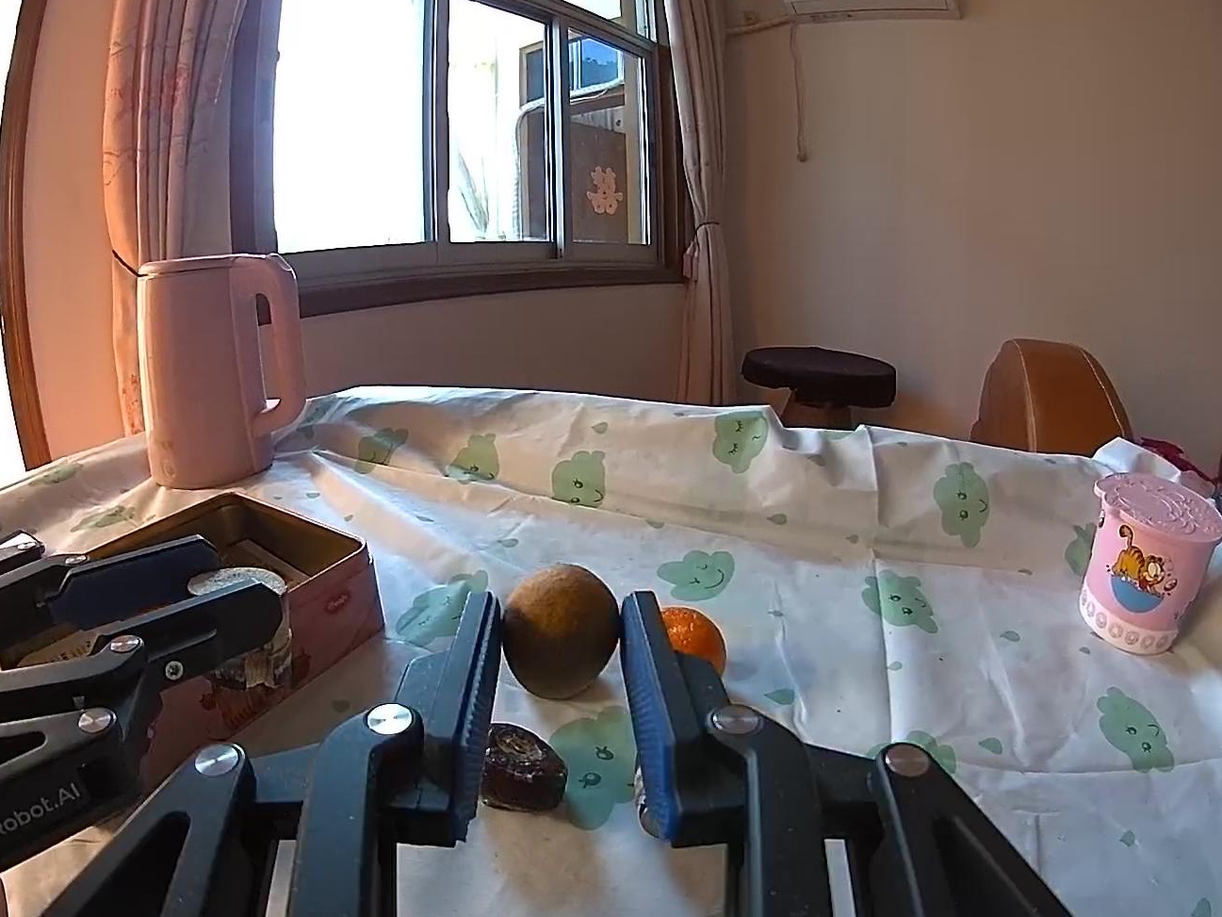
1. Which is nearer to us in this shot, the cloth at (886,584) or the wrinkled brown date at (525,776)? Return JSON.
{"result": "wrinkled brown date"}
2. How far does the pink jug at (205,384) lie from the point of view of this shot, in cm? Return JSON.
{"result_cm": 45.7}
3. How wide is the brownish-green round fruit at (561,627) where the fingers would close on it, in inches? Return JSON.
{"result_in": 1.0}
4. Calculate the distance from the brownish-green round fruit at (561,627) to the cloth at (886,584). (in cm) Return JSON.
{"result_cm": 27.7}
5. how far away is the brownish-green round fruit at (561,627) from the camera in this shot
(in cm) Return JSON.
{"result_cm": 11.2}
